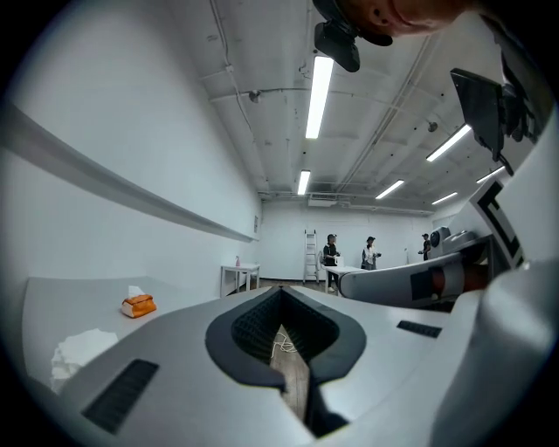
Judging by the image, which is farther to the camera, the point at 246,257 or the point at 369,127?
the point at 246,257

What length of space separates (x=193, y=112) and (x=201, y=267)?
211.8 cm

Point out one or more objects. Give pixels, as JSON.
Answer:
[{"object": "box", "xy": [139, 306]}]

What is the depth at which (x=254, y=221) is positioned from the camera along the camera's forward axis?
4005 mm

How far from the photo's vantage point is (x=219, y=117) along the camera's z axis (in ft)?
5.61

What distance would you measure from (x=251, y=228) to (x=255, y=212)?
627 millimetres

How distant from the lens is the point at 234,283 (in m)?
2.83

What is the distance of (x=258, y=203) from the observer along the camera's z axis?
14.674 feet

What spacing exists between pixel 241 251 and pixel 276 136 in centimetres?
279.6

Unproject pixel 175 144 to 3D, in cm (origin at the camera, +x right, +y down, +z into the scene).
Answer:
(-107.3, -82.4, 103.6)

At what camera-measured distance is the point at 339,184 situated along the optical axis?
13.454 feet

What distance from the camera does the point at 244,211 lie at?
124.24 inches

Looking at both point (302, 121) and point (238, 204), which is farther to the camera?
point (238, 204)

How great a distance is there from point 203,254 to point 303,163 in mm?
3056

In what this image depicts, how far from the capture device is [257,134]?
92.10 inches

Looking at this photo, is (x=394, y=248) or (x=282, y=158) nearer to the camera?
(x=282, y=158)

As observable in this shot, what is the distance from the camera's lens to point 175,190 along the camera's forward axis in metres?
1.13

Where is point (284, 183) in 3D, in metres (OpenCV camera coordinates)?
(0.153, -1.296, 4.159)
